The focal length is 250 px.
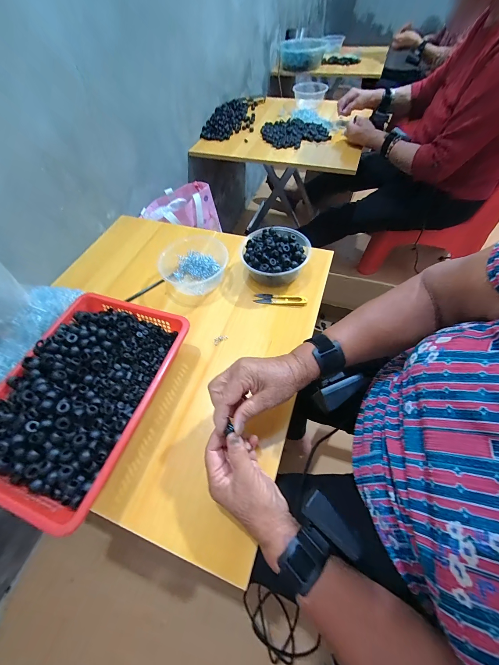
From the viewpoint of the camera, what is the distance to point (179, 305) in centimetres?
52.1

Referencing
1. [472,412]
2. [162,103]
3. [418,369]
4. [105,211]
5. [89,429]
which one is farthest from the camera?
[162,103]

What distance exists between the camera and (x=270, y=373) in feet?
0.995

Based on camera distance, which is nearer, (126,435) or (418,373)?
(418,373)

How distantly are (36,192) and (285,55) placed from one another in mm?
1444

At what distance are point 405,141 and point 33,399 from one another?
110.1 centimetres

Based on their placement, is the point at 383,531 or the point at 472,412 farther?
the point at 383,531

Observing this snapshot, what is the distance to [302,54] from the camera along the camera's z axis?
49.72 inches

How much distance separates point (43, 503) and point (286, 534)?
28.6 cm

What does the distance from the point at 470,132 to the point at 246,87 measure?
0.938 m

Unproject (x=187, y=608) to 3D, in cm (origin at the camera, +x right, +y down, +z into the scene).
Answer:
(-16.5, 73.6, 67.0)

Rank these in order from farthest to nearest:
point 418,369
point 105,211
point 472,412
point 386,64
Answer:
point 386,64 > point 105,211 > point 418,369 > point 472,412

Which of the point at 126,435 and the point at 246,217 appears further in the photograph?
the point at 246,217

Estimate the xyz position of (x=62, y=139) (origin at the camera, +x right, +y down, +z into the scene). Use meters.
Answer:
(-0.388, -0.399, 0.521)

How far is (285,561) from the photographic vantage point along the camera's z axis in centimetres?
25.3

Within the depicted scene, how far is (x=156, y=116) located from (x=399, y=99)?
85.0cm

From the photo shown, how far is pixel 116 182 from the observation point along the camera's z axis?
2.187 ft

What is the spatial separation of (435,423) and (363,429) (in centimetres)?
14.5

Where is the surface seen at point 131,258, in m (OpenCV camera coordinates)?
(-0.314, -0.196, 0.667)

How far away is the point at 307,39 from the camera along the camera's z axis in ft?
4.189

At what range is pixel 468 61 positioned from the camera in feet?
2.132

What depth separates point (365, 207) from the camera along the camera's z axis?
945 millimetres

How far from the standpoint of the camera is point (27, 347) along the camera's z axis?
42.2cm
